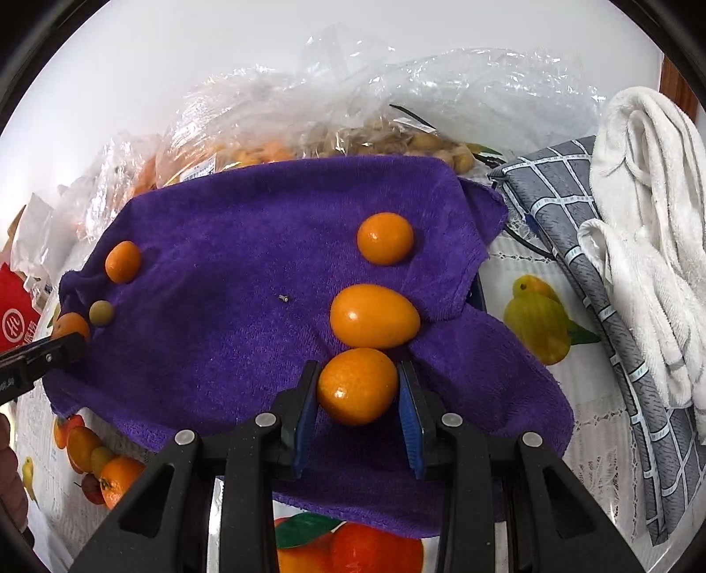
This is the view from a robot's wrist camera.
(1) Does this frame include the grey checked cloth?
Solution: Yes.
(2) So is the kumquat @ (357,388) further from the camera than 230 mm, would you say? Answer "unknown" if you can't see it.
Solution: No.
